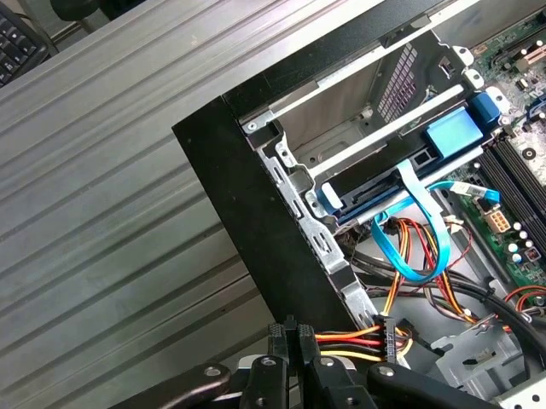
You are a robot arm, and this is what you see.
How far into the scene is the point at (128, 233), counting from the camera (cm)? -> 37.5 centimetres.
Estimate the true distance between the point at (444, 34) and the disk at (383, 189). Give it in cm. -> 17.7 centimetres.
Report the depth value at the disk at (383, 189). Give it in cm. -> 20.0 centimetres.
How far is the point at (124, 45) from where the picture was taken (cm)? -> 41.0 centimetres.
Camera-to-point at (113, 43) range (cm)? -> 41.2 centimetres.
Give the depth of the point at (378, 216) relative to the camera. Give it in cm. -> 25.8 centimetres.
